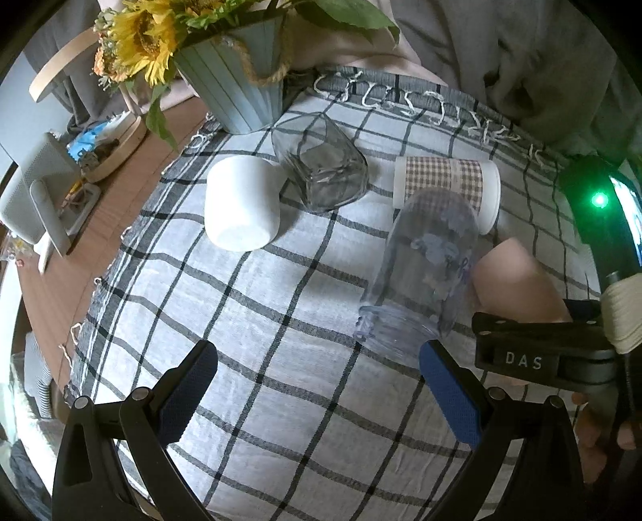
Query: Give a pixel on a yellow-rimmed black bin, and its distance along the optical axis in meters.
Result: This photo doesn't show any yellow-rimmed black bin.
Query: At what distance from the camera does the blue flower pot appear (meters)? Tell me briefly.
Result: Approximately 0.209 m.
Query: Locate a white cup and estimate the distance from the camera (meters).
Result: x=241, y=204, 0.176 m
